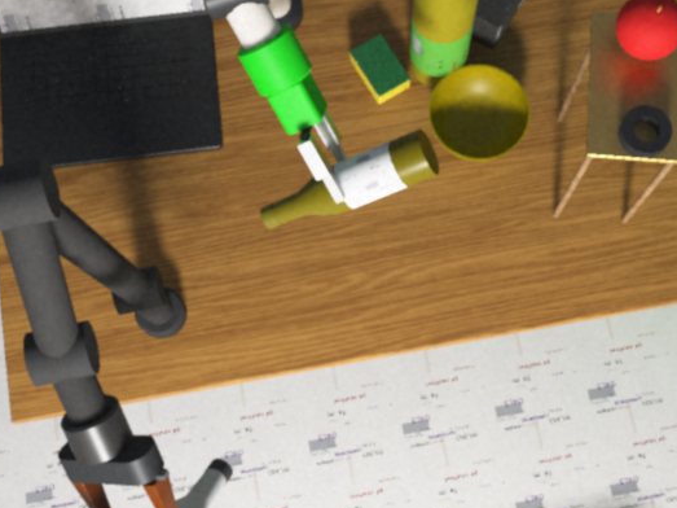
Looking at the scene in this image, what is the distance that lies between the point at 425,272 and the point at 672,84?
458 mm

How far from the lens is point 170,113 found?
5.356 ft

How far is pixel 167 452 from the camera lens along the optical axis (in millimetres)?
2406

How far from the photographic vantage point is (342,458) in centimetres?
238.9

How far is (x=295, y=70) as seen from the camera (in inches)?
48.77

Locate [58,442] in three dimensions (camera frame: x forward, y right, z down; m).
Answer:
(2.421, -0.630, 0.425)

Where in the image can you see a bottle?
[360, 179]

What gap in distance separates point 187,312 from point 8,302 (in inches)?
10.51

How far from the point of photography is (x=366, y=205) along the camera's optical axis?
1598 millimetres

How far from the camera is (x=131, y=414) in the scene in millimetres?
2430

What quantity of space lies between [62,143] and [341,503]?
3.659ft

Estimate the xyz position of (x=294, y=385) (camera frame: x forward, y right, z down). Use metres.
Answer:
(2.433, -0.100, 0.299)

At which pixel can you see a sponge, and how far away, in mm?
(379, 69), 1614 mm

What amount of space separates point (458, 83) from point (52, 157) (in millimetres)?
626

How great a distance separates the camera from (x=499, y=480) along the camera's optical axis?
2365 millimetres

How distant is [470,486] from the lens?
236.4cm
